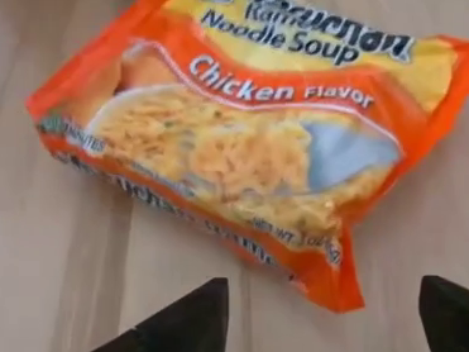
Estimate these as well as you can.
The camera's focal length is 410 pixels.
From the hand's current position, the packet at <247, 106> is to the left.
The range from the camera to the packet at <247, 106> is 14 centimeters.
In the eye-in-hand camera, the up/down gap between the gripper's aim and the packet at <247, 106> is 4 centimeters up.
